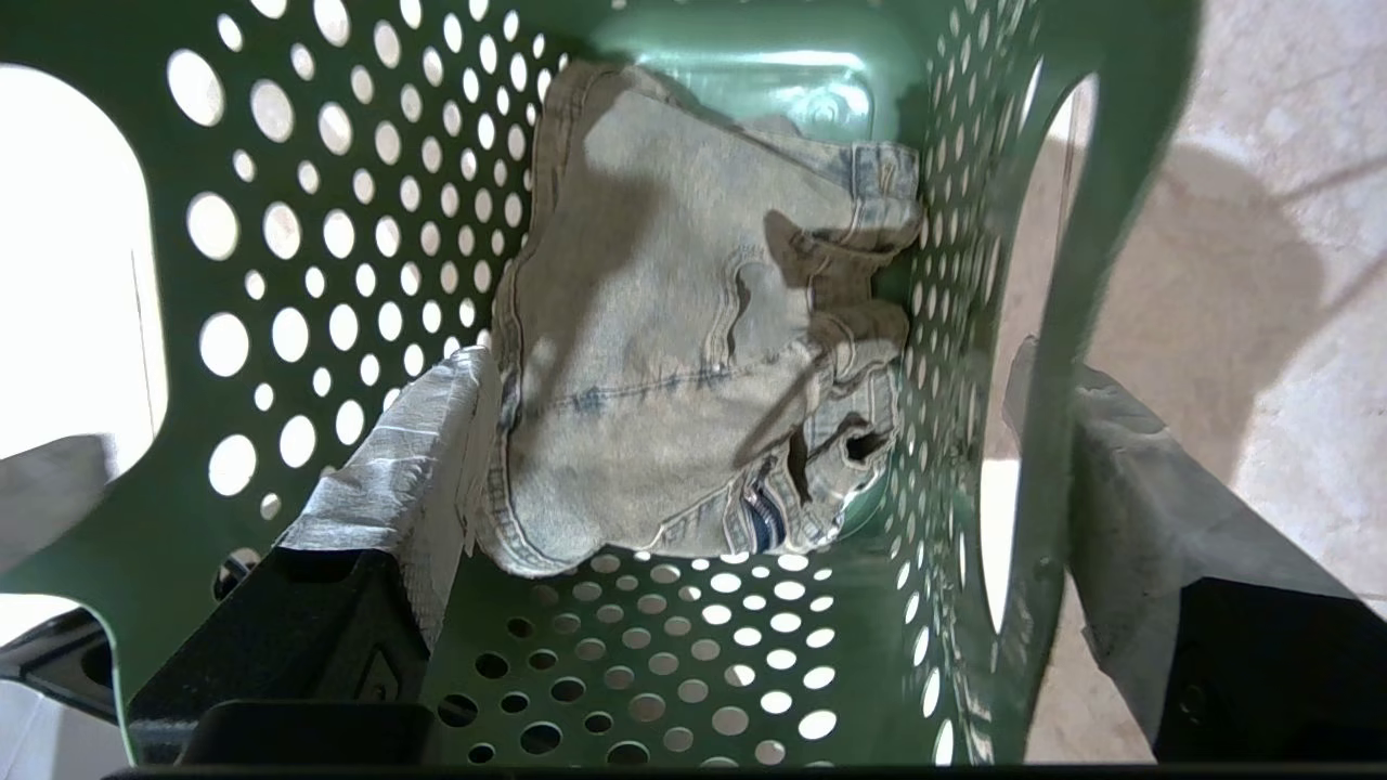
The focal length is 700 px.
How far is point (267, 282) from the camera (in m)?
0.19
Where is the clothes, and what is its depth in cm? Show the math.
Pixel: (683, 359)
Edges: (675, 556), (724, 119)
Size in the image = sqrt((724 - 675)**2 + (556 - 119)**2) = 440 px
Actual size ~ 23.2 cm
Depth = focal length * actual size / size in the image = 700 * 23.2 / 440 = 36.9 cm
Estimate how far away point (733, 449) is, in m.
0.36
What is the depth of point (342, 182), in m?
0.22
